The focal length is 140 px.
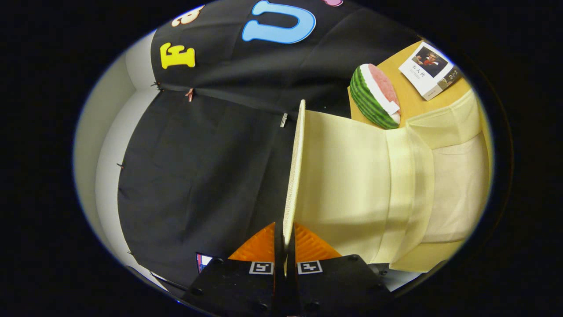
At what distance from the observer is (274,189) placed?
2.718ft

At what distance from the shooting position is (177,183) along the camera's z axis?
2.281 ft

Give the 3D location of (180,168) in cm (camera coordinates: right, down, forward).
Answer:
(-63.7, 2.9, 71.6)

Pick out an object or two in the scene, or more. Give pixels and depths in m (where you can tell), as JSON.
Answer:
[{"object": "white book", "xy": [429, 70]}, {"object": "pale yellow fabric box", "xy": [457, 176]}, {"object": "watermelon-slice toy", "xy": [374, 97], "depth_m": 0.314}, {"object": "wooden tabletop", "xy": [409, 99]}]

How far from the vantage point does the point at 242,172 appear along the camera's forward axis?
0.81m

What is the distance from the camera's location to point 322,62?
1.738 ft

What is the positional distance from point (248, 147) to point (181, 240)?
84.9 centimetres

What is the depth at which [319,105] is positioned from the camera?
843mm

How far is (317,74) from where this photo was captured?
61.8 centimetres

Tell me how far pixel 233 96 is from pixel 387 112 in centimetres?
89.0

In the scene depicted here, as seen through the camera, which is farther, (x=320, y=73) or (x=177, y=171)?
(x=177, y=171)

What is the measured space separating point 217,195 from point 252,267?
793mm

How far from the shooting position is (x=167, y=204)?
0.65m

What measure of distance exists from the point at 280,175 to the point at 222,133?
46.5cm

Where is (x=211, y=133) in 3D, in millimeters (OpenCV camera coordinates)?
(-459, -218, 795)

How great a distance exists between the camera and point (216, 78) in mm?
676

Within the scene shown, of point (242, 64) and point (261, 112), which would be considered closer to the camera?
point (242, 64)
